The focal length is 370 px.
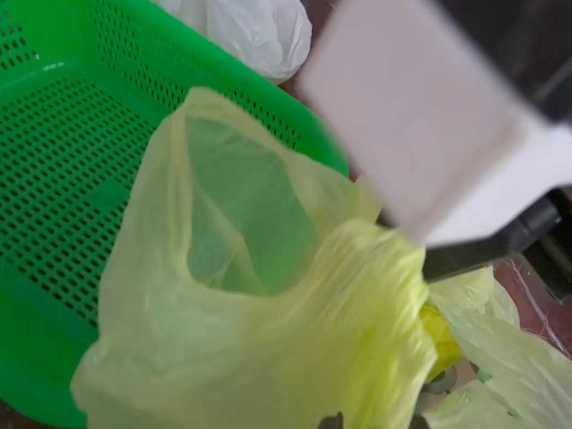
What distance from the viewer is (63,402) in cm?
21.7

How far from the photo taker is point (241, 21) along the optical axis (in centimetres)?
36.3

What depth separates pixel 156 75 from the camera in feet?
1.371

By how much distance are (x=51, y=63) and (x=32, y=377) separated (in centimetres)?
34.6

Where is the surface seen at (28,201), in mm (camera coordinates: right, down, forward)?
(-212, -9, 378)

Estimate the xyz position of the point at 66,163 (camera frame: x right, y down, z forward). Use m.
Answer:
(-0.194, -0.043, 0.401)

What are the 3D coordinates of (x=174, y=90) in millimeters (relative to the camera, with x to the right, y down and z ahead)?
(-105, -117, 413)

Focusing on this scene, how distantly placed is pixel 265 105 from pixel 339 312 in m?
0.276

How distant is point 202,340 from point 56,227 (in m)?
0.286

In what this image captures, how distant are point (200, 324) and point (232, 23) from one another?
30.4 cm

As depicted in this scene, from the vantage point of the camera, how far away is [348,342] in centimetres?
10.3

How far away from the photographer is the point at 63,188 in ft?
1.279

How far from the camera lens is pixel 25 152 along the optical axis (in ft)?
1.324

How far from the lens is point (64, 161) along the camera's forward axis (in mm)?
406

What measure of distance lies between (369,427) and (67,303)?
1.029ft

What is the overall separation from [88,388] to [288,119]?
0.837 feet

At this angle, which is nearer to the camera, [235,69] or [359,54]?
[359,54]

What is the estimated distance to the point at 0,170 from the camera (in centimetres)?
39.2

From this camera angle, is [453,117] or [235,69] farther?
[235,69]

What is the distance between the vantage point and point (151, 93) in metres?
0.437
